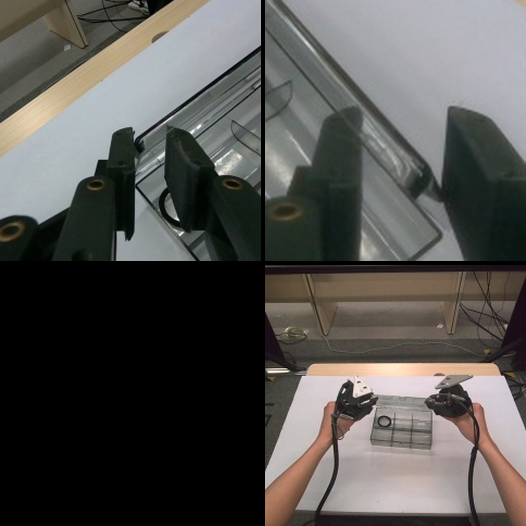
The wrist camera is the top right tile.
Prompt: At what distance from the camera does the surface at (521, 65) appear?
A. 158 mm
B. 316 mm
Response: B. 316 mm

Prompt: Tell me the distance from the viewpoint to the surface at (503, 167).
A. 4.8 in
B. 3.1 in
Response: B. 3.1 in

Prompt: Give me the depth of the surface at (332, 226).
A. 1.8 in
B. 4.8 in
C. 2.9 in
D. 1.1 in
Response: C. 2.9 in

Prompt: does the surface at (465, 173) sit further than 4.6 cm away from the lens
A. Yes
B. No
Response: A. Yes

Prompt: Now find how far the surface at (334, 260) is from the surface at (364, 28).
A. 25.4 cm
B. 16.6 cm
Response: A. 25.4 cm

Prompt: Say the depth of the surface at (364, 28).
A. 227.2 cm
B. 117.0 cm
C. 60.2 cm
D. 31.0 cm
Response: D. 31.0 cm

